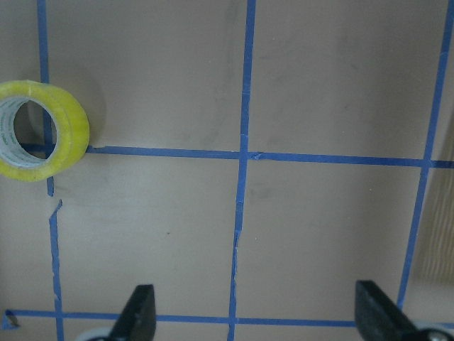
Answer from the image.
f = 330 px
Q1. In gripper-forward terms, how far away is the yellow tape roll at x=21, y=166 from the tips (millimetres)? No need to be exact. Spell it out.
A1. Two hundred twenty-one millimetres.

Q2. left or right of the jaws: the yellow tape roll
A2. Left.

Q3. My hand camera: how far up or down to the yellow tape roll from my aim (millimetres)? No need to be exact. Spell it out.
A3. Up: forty-three millimetres.

